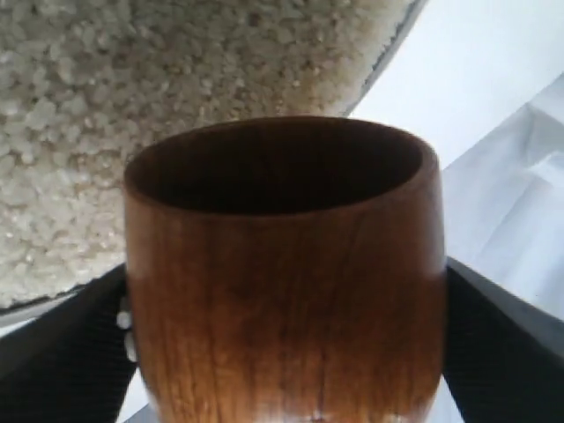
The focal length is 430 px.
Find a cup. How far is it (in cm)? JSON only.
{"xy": [282, 300], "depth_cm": 7.0}
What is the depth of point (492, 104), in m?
0.412
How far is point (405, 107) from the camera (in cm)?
29.0
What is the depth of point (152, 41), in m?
0.106
